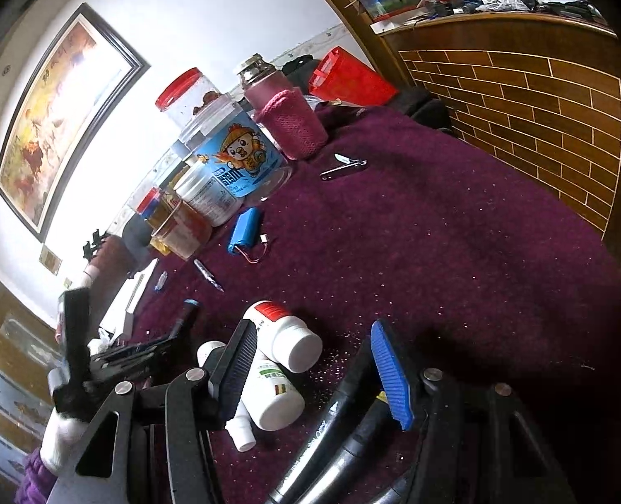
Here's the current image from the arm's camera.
The blue-labelled jar at column 243, row 159 — depth (millimeters)?
=> 325 millimetres
Give the range difference of the spot at pixel column 97, row 306 relative to the spot at pixel column 258, row 66. In millimeters, please.
=> 874 millimetres
Say the depth of the spot at pixel column 467, row 260. In millimeters, please.
=> 137 millimetres
Find the distance between the spot at pixel column 111, row 182 and the camera. In millimeters, please.
=> 1410 millimetres
Estimate the extra distance from the camera to the spot at pixel column 459, row 82 compared with the spot at pixel column 365, row 204. In millimeters, please.
=> 388 millimetres
Tell me the distance from the viewpoint to the spot at pixel column 203, row 324. In millimeters, please.
=> 267 millimetres
I need the actual distance from the blue-labelled jar at column 243, row 159 to the spot at pixel column 365, row 204, not the on-screen one. In millimeters, please.
=> 190 millimetres
